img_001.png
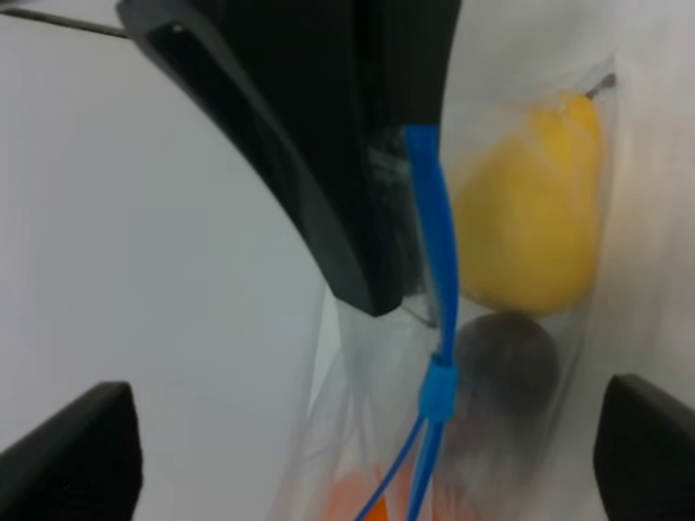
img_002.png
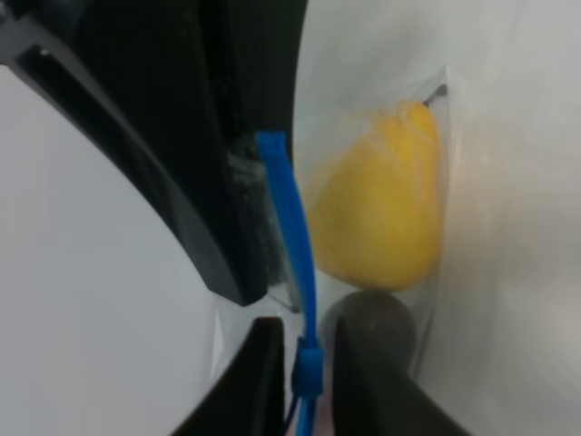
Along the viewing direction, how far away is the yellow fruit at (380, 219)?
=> 210 millimetres
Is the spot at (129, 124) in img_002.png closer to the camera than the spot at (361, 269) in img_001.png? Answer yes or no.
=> Yes
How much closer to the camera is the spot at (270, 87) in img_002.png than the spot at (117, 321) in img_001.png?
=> 330 millimetres
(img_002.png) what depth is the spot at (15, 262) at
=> 394 millimetres
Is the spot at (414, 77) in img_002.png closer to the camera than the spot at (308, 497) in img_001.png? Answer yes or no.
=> Yes
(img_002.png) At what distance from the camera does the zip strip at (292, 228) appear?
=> 112 millimetres
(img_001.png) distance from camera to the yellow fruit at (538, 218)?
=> 213 millimetres
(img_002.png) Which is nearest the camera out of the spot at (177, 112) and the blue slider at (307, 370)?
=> The spot at (177, 112)
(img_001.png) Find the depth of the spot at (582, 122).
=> 219 millimetres
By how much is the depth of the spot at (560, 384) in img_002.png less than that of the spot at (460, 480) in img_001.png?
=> 106 millimetres
